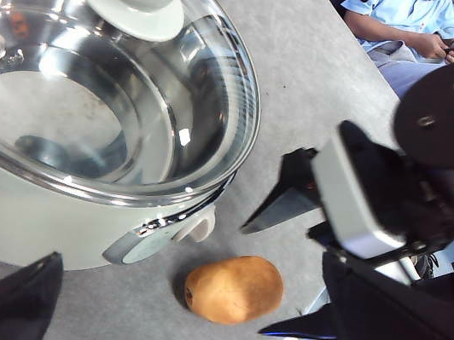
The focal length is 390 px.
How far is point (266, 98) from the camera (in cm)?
57.0
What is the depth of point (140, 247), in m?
0.24
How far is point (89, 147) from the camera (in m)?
0.35
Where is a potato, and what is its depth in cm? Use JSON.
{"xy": [231, 291], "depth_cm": 33.0}
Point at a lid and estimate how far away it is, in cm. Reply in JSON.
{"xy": [102, 115], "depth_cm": 37.2}
